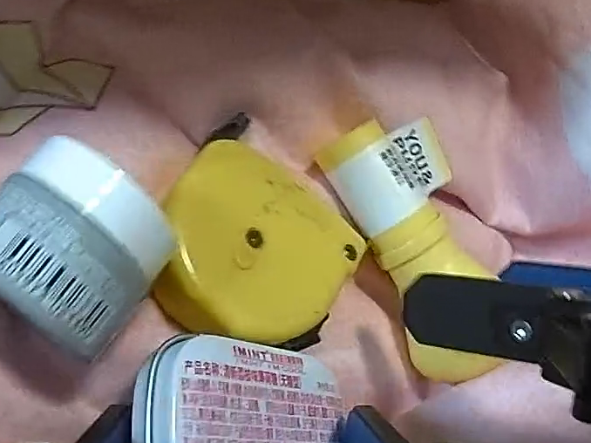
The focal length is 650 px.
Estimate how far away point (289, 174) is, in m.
0.179
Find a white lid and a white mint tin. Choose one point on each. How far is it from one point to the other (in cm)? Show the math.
White lid: pixel (94, 188), depth ≈ 12.6 cm
White mint tin: pixel (241, 436), depth ≈ 13.7 cm
Difference across the image ≈ 5.9 cm
Depth difference = 13.7 - 12.6 = 1.1 cm
Distance = sqrt(difference across the image^2 + depth difference^2) = sqrt(5.9^2 + 1.1^2) = 6.0 cm
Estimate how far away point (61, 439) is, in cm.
14.1
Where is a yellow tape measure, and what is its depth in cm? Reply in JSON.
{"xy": [259, 253], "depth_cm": 16.5}
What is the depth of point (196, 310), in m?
0.156
